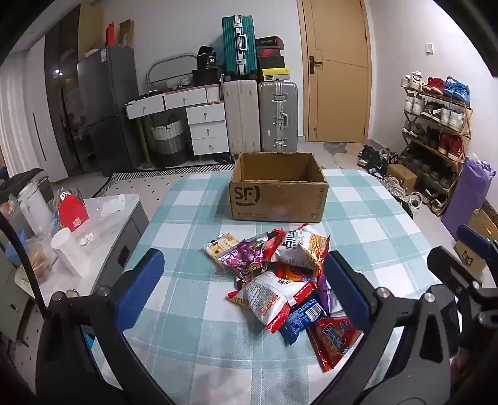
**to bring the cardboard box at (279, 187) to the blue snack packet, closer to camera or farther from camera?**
Closer.

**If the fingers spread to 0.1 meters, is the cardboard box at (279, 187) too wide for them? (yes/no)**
Yes.

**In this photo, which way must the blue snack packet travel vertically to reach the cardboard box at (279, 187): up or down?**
Up.

